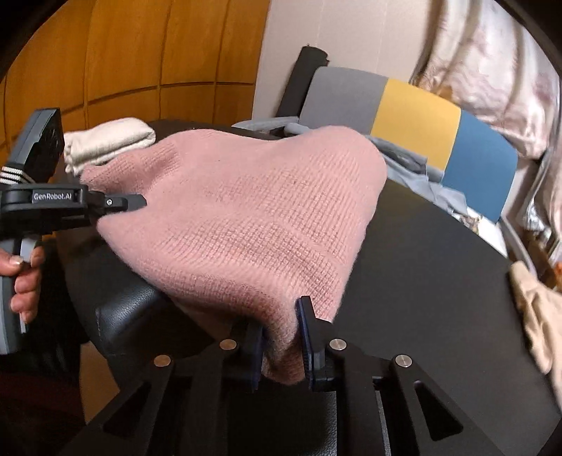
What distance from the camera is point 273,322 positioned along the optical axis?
3.55 inches

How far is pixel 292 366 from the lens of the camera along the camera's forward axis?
0.095m

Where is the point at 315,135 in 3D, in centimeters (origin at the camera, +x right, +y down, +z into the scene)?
(3.7, -11.6, 20.4)

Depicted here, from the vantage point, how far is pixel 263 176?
5.83 inches

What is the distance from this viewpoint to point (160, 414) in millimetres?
41

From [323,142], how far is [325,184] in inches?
2.71

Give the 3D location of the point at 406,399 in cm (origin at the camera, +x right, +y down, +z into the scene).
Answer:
(3.8, 4.6, 4.5)

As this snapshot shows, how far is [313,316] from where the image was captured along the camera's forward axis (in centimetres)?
9.1

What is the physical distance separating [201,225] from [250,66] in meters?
1.531

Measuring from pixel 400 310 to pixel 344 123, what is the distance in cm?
94.1

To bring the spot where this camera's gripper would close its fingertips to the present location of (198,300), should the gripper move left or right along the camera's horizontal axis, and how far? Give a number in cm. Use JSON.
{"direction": "left", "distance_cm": 4.2}

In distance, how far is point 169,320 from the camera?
14.1 cm

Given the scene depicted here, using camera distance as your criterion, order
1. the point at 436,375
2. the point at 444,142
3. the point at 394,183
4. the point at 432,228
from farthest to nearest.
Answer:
the point at 444,142, the point at 394,183, the point at 432,228, the point at 436,375

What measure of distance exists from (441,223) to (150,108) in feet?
3.822

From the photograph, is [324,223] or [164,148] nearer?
[324,223]

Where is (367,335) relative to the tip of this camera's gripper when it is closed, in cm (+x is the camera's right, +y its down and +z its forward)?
(6.8, 3.4, 2.3)

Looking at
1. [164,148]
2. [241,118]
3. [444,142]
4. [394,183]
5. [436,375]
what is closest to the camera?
[436,375]

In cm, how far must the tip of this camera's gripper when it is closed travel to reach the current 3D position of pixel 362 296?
9.0

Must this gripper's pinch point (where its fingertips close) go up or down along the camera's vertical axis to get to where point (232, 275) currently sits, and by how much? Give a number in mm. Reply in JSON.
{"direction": "up", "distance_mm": 23}

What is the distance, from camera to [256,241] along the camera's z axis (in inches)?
4.69

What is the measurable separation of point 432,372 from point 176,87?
1.283 meters

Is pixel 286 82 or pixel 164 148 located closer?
pixel 164 148

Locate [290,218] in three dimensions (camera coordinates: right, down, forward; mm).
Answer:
(6, -16, 128)

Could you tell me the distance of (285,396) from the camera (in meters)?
0.113

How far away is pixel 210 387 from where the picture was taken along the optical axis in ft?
0.173

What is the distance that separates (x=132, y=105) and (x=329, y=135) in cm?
97.1
